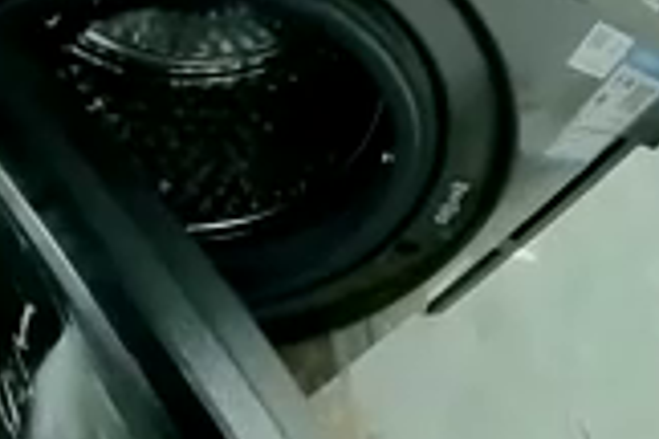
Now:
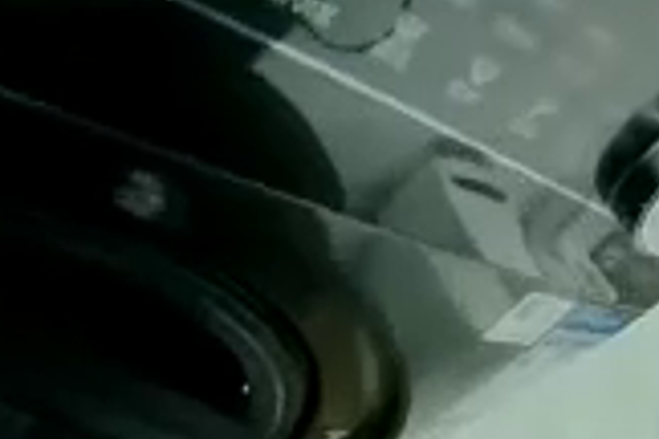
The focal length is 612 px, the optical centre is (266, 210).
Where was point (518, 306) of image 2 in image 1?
[590, 36]
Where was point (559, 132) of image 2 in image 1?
out of view
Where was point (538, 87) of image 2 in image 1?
out of view
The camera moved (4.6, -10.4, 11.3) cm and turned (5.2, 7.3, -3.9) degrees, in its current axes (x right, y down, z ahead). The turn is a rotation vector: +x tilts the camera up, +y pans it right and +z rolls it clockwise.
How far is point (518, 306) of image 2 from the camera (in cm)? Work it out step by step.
In image 1: (590, 36)
Lens distortion: too large to triangulate
Depth ≈ 26.0 cm
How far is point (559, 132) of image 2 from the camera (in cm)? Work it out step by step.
In image 1: out of view, so can't triangulate
Depth ≈ 18.7 cm
